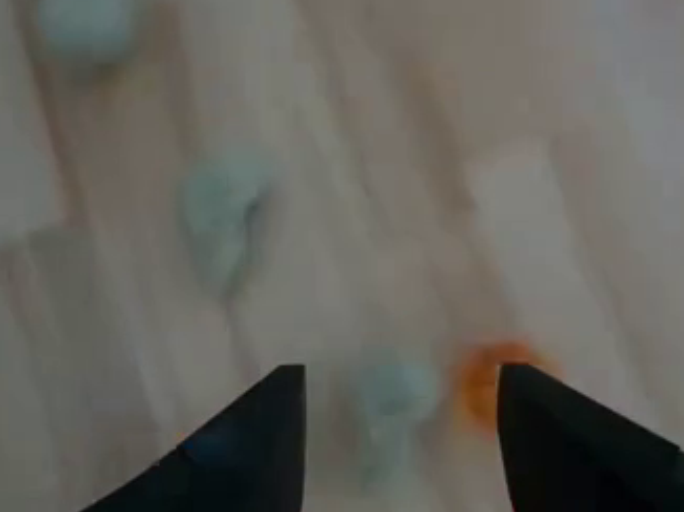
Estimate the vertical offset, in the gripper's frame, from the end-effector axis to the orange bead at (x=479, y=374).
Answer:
1.0in down
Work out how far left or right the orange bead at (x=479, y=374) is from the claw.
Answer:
1.0in right
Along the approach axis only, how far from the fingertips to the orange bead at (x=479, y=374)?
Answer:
2.1in
